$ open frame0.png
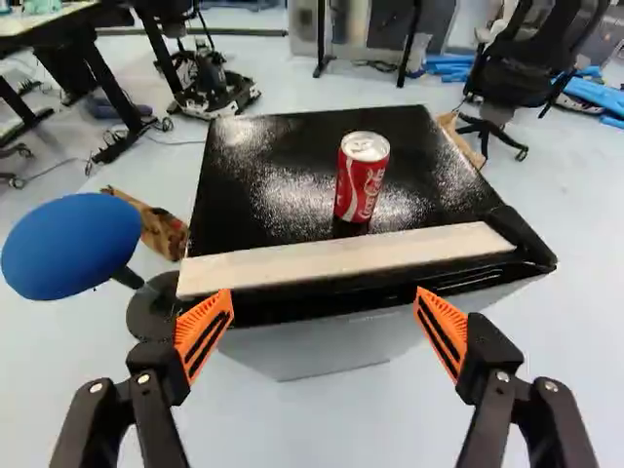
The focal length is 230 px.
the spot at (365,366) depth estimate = 92.2 cm
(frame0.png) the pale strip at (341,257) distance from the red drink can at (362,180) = 9.6 cm
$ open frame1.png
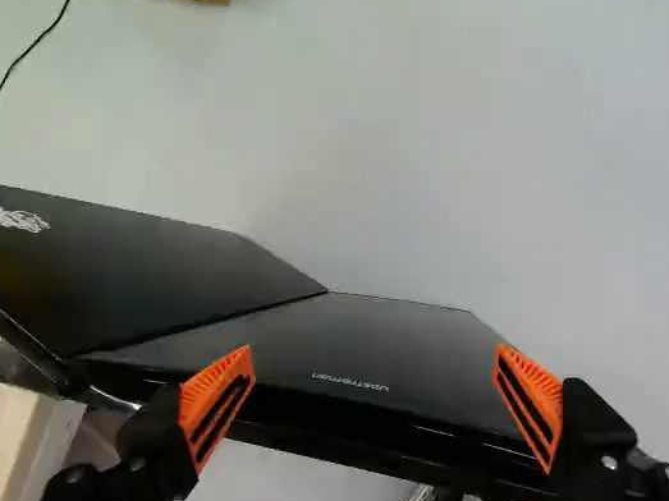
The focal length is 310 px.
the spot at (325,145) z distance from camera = 107.9 cm
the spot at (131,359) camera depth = 27.7 cm
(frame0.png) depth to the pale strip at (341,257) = 29.4 cm
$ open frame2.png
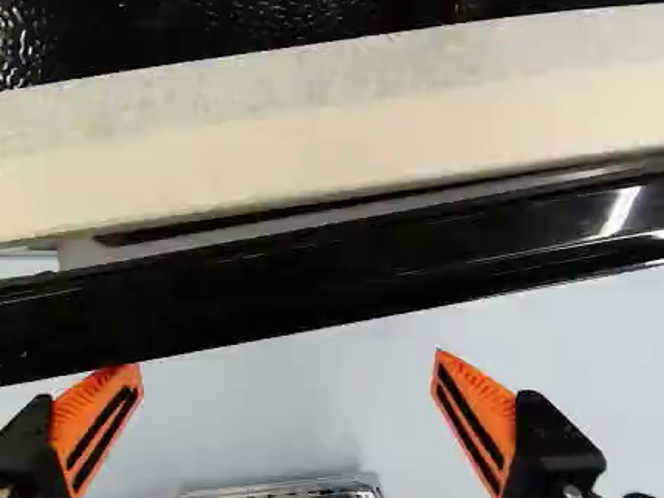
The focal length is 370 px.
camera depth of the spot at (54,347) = 12.3 cm
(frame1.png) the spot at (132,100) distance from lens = 129.8 cm
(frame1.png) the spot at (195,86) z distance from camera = 122.8 cm
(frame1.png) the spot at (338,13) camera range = 109.8 cm
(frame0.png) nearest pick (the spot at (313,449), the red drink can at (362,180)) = the red drink can at (362,180)
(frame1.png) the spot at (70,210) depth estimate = 57.5 cm
